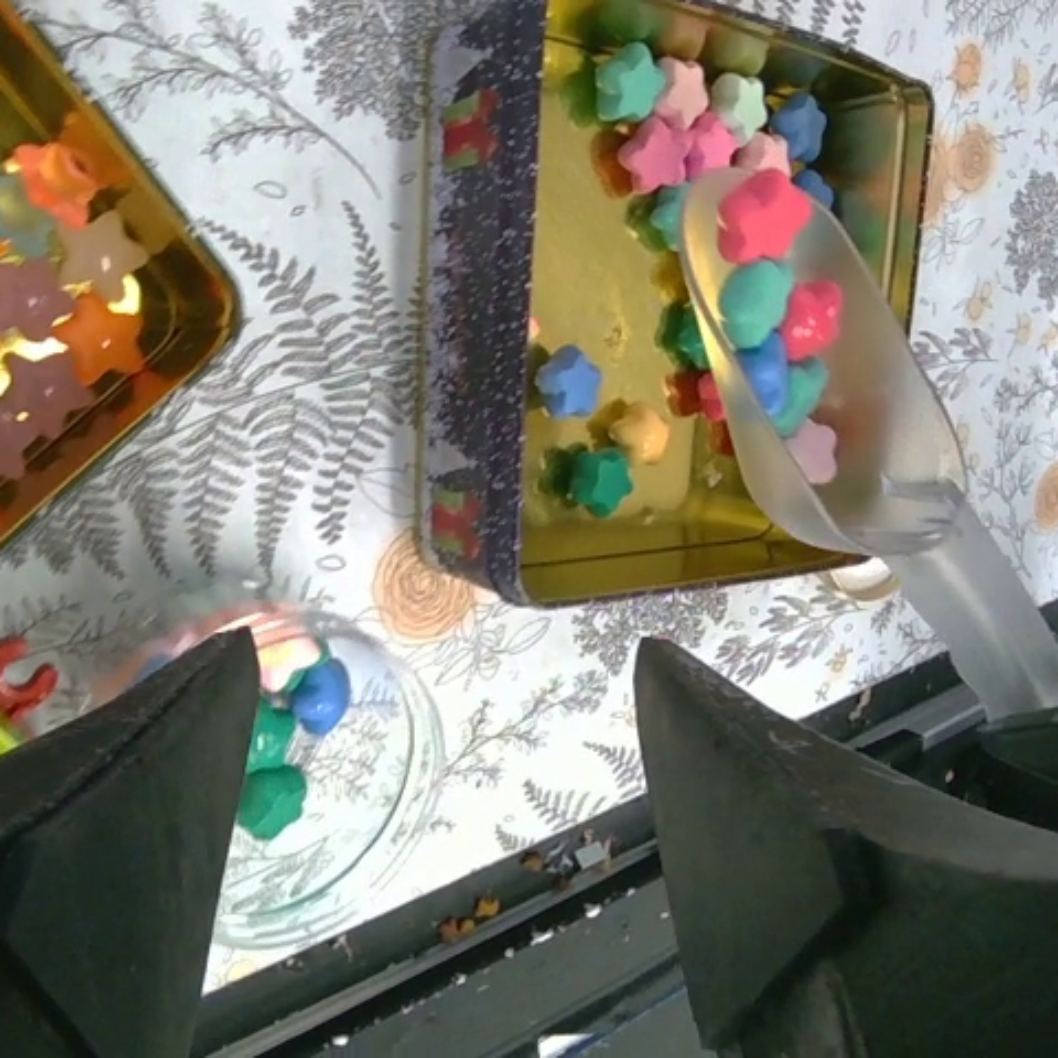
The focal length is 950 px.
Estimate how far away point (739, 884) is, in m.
0.10
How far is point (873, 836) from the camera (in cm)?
7.1
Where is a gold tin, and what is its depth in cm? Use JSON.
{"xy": [558, 549], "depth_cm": 33.4}
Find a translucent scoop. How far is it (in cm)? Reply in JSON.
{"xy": [889, 512], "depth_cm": 26.2}
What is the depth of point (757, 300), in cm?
25.3
